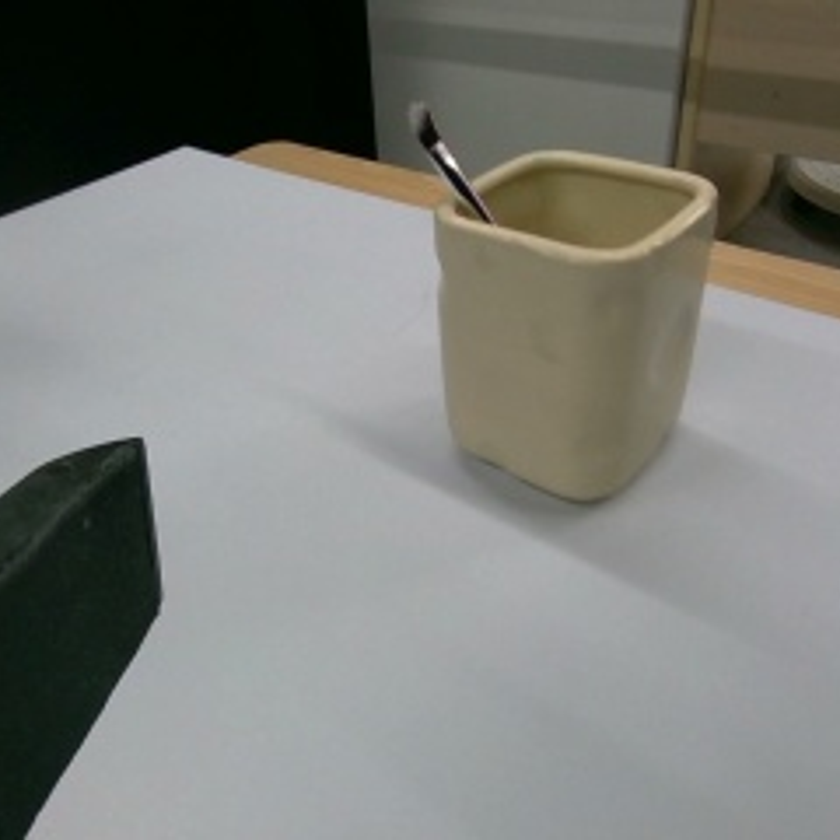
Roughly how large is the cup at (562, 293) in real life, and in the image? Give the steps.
Actual size ≈ 12.7 cm
Edges: (531, 481), (585, 157)
Apparent size = √((585 − 531)² + (481 − 157)²) = 328 px
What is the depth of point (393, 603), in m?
0.263
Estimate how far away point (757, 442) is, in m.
0.317
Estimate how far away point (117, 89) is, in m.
1.339
